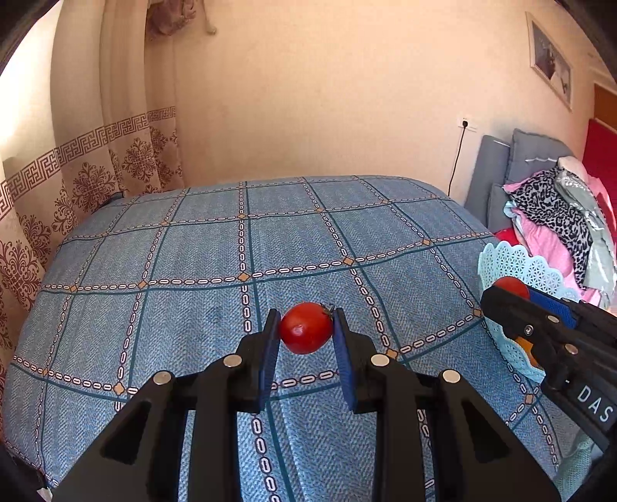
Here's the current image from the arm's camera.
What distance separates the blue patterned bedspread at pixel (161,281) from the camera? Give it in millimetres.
236 mm
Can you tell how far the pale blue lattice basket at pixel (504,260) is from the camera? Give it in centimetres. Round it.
24 cm
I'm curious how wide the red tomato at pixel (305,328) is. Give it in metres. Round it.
0.03 m
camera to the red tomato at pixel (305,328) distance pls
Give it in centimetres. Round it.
11 cm
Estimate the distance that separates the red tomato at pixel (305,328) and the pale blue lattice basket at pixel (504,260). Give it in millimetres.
303 mm
